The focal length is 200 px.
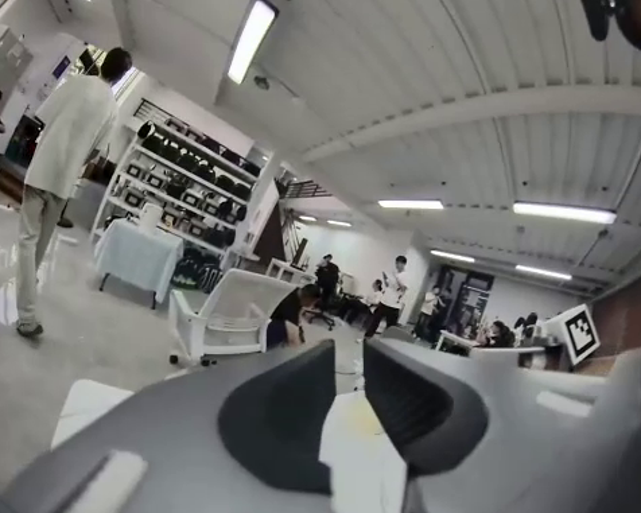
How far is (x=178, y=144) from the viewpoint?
2578 mm

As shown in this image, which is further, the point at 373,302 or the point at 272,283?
the point at 373,302

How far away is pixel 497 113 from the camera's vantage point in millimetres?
1079

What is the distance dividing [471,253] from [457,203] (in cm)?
206.0

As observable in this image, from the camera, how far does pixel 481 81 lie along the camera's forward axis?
3.328 ft

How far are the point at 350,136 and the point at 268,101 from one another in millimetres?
1377

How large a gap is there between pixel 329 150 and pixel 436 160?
65.31 inches

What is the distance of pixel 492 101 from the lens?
1053mm

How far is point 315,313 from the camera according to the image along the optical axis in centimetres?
378.9

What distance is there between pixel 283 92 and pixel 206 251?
2.665 m

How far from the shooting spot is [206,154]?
2684 millimetres

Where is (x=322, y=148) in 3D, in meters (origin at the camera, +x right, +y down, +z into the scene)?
(0.010, -1.809, 3.128)

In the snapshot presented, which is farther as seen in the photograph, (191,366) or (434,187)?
(434,187)

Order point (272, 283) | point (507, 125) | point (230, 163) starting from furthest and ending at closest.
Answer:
point (230, 163) > point (507, 125) > point (272, 283)

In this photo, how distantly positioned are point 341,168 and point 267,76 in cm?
215.2

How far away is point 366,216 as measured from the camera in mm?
5078

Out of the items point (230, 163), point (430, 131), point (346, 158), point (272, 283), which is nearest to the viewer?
point (272, 283)

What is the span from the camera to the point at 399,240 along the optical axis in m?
5.001

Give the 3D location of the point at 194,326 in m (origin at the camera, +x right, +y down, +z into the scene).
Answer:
(-0.613, 0.342, 0.890)

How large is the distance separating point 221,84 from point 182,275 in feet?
9.124

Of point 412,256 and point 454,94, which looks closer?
point 454,94

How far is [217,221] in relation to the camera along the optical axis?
2951 millimetres

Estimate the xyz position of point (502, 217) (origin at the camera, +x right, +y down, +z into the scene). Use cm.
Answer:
(305.3, -63.0, 258.5)
